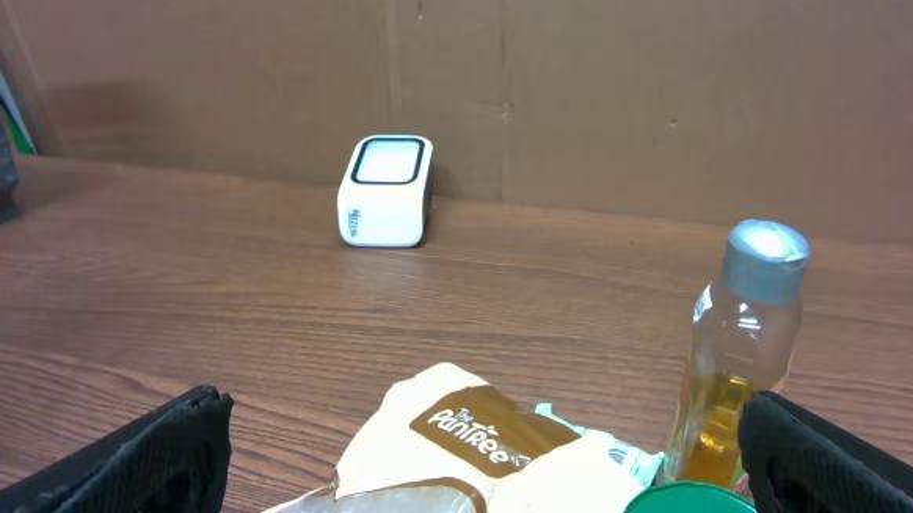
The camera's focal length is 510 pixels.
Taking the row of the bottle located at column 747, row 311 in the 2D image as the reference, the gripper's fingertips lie below it.
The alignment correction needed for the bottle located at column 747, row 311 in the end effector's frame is 10 centimeters to the right and 5 centimeters down.
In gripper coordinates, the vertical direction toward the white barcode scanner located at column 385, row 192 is down.
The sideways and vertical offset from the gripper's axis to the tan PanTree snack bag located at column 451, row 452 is 2 centimeters to the left and 13 centimeters down.
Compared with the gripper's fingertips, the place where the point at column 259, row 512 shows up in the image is lower.
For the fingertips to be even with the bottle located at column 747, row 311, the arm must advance 11 centimeters.
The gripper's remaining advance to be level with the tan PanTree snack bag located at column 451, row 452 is 10 centimeters.
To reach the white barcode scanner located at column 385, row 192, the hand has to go left.
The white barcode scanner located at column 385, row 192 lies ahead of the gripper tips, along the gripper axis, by 42 centimeters.
